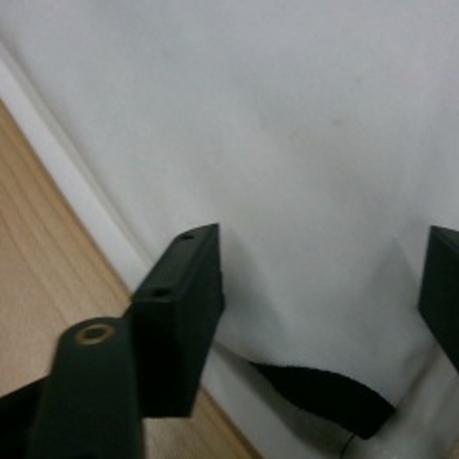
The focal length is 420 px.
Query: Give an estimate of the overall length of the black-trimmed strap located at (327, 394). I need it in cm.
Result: 2.8
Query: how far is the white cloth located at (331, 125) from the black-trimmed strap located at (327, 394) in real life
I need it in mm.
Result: 80
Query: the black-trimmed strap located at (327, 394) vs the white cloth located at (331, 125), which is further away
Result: white cloth
